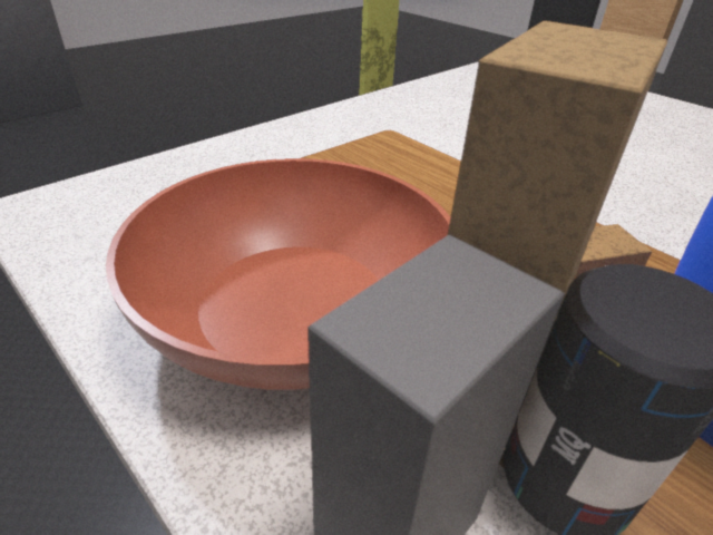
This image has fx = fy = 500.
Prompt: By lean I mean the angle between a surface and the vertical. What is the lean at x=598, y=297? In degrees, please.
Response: 90

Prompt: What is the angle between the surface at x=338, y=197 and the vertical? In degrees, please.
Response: 31

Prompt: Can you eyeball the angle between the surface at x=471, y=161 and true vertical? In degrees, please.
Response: 0

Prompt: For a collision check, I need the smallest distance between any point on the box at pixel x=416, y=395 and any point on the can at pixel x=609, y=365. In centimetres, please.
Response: 2.2

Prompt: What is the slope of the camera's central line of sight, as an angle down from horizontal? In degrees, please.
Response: 38

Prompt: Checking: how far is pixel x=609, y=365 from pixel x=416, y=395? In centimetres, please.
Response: 9.3

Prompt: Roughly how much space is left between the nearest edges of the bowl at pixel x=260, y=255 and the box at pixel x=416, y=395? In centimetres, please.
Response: 2.9

